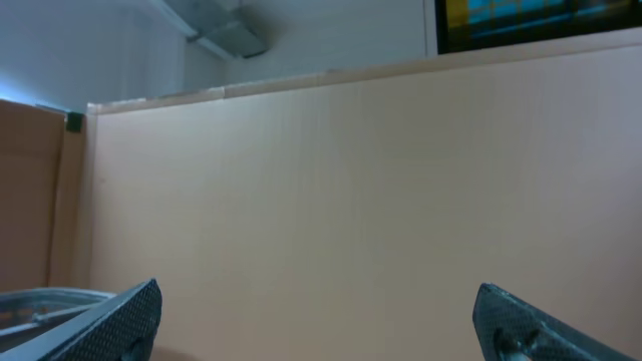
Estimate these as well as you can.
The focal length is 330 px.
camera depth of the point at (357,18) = 2317mm
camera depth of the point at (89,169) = 992mm
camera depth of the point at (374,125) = 696mm
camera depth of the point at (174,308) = 840mm
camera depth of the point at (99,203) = 984mm
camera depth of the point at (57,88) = 1888mm
